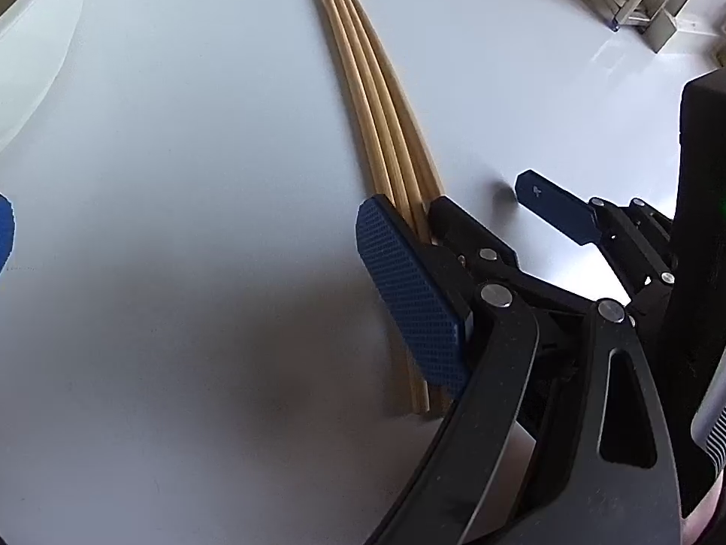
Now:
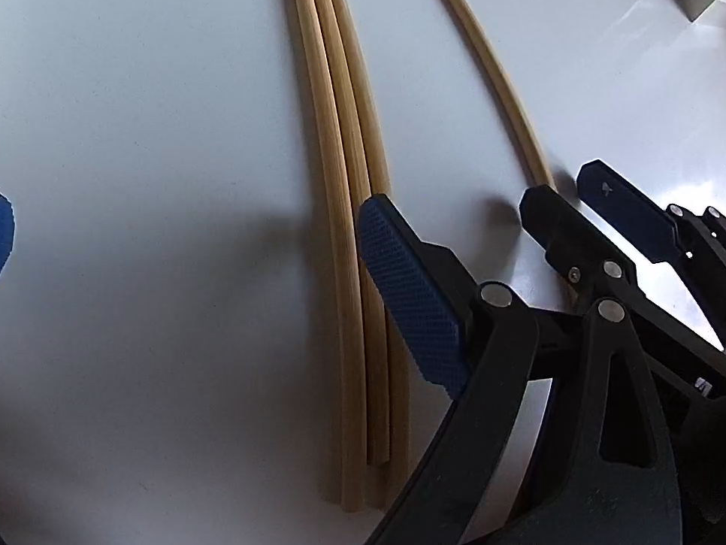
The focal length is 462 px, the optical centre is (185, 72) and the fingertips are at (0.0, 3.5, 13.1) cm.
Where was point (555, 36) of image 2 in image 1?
[533, 77]
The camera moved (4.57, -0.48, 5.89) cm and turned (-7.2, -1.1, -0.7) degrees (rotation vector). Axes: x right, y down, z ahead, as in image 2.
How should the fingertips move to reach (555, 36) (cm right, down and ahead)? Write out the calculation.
In image 1: (533, 77)
Lens distortion: too large to triangulate
Depth: about 17.6 cm
Right of the camera: about 18.5 cm
Down from the camera: about -1.8 cm
Offset = (right, down, depth) - fingertips = (18.5, -1.8, 17.6) - (0.0, 3.5, 13.1) = (18.5, -5.3, 4.5) cm
Would closing now pinch that exact spot? no
